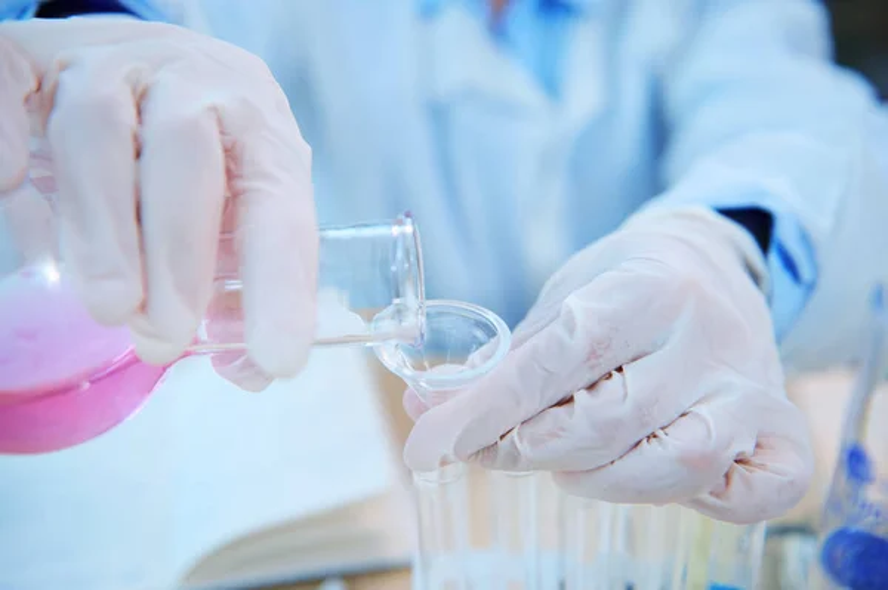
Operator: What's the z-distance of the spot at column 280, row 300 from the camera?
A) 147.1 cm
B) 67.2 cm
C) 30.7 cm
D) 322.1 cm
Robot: C)
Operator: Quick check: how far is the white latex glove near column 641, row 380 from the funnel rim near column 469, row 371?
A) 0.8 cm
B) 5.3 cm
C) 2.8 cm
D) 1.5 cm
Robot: B)
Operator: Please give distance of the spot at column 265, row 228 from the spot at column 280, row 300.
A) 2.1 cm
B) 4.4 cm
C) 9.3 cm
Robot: A)
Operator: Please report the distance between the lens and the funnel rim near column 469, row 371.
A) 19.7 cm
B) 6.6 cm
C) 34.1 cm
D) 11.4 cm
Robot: C)
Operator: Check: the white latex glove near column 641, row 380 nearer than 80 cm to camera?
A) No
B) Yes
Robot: B)
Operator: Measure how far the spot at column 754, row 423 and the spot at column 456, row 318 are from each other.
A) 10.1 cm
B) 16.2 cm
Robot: A)
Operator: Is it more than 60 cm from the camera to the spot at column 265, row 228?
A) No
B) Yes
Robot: A)
